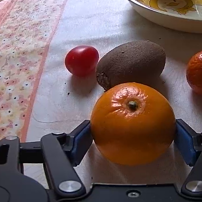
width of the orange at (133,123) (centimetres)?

Approx. 5.2 cm.

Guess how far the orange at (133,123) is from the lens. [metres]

Approx. 0.119 m.

